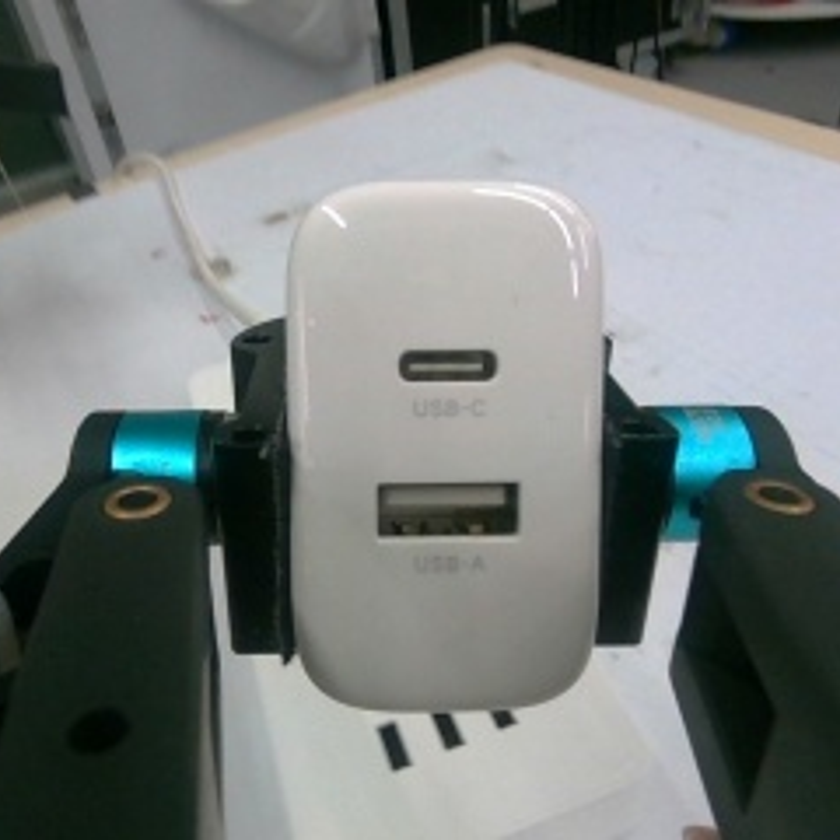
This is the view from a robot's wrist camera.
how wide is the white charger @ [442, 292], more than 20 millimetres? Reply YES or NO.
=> YES
